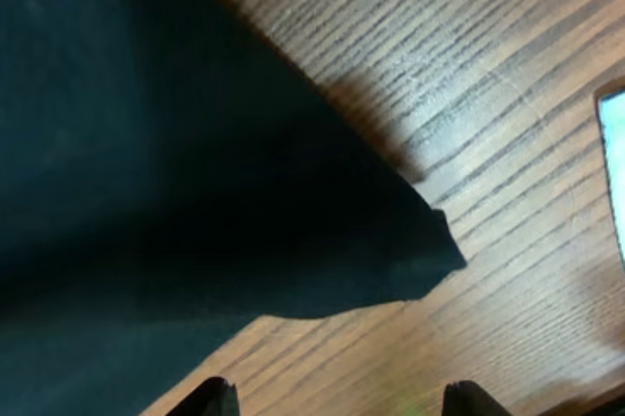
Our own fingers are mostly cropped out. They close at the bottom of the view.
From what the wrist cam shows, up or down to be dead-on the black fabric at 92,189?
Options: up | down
up
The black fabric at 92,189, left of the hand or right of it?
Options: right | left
left
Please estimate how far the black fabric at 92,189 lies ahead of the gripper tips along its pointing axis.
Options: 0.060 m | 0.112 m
0.060 m
